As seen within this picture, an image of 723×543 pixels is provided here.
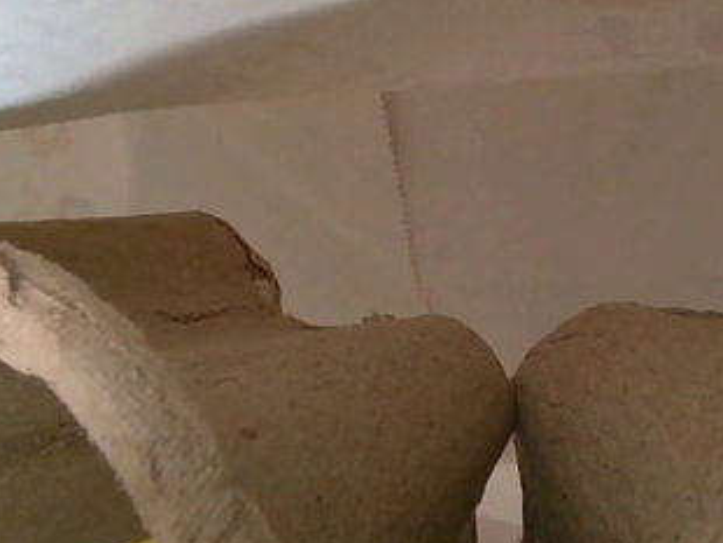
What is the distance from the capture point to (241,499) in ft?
0.213

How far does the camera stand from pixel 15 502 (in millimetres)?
123

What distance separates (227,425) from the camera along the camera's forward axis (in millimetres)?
72

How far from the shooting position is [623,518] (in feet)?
0.223

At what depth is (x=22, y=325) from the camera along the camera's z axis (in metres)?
0.077

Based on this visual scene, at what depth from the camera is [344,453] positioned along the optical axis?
74 mm

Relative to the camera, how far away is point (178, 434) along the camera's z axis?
6.6 centimetres
